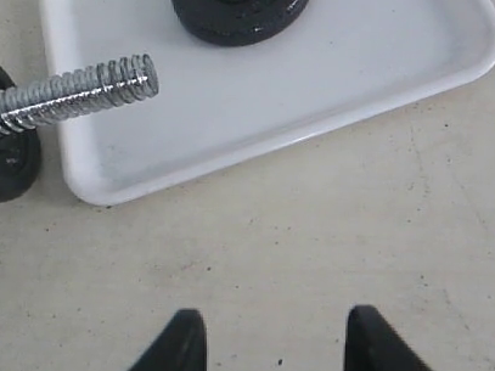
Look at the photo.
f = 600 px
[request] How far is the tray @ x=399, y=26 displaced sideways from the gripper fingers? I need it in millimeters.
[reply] 76 to the right
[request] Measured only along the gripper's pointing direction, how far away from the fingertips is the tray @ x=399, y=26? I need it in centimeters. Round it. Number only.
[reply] 27
